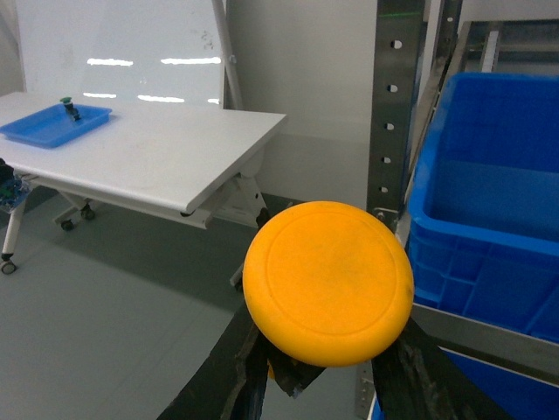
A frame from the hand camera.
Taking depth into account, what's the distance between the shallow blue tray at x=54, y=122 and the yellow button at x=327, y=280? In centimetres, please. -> My estimate is 147.8 cm.
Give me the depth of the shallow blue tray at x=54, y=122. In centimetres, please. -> 124.2 cm from the camera.
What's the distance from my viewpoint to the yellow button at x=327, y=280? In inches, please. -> 2.9 in from the camera.
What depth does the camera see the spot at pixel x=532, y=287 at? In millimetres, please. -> Close to 346 mm.
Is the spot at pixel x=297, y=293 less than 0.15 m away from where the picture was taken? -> yes
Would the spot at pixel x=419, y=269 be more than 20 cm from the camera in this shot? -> yes
